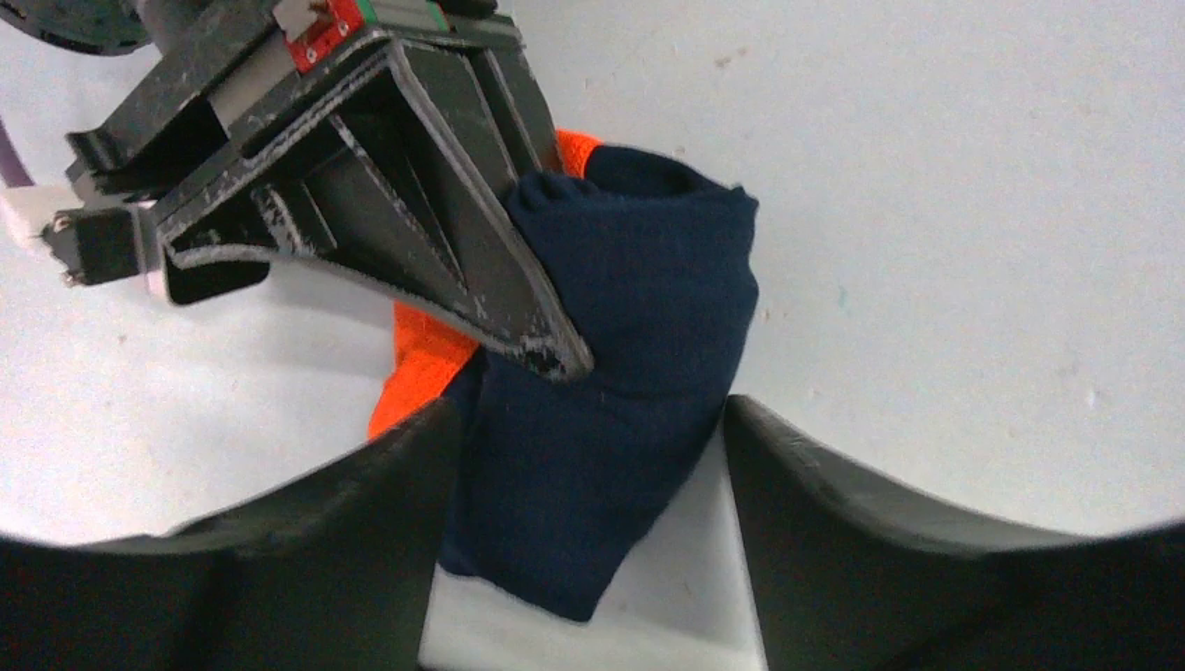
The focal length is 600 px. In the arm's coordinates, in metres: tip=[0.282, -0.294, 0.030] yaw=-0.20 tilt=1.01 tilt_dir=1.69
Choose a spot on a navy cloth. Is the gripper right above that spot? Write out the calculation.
Navy cloth: pixel (586, 448)
Going straight down, the gripper lands at: (590, 413)
Gap right in the image ≈ 0.002 m
Gap up in the image ≈ -0.008 m
Image right, in the arm's axes = (cos(yaw), sin(yaw)) = (cos(-0.20), sin(-0.20)) = (0.980, -0.199)
Image up, in the arm's axes = (-sin(yaw), cos(yaw)) = (0.199, 0.980)
Move = gap right * image right + gap up * image up = 0.002 * (0.980, -0.199) + (-0.008) * (0.199, 0.980) = (0.000, -0.008) m
Goal = tip + move = (0.282, -0.294) + (0.000, -0.008) = (0.282, -0.302) m
Distance to move = sqrt(0.000^2 + (-0.008)^2) = 0.008 m
Lined up (within 0.02 m)? 0.008 < 0.02, so yes
